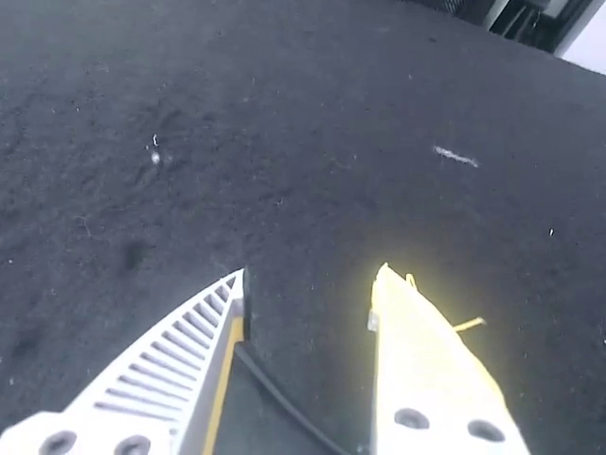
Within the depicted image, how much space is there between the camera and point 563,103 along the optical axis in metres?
0.351

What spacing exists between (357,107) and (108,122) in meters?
0.166

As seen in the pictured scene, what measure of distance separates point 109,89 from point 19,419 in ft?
0.640

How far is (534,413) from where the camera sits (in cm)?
20.2

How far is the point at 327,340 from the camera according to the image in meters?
0.206

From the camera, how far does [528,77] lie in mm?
365

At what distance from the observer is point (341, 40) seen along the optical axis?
0.353 metres

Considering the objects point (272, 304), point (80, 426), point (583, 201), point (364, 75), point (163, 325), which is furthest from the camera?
point (364, 75)

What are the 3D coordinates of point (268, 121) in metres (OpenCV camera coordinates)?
(-0.016, -0.065, 0.285)

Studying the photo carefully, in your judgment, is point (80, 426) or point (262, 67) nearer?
point (80, 426)

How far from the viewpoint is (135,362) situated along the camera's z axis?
0.088 m

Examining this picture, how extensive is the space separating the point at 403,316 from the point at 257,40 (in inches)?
11.34

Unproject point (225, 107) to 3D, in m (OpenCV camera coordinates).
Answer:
(-0.044, -0.075, 0.286)

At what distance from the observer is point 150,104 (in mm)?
275

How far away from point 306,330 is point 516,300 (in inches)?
4.72

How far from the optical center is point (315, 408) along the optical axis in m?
0.188

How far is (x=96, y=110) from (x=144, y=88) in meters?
0.035

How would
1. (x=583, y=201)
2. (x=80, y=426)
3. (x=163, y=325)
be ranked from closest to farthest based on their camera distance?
1. (x=80, y=426)
2. (x=163, y=325)
3. (x=583, y=201)

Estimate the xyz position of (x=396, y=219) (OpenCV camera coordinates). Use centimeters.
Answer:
(6.2, -0.1, 25.5)

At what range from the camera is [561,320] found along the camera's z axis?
0.233 metres

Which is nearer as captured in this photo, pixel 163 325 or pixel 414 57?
pixel 163 325

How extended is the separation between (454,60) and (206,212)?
0.258m

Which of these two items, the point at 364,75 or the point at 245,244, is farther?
the point at 364,75
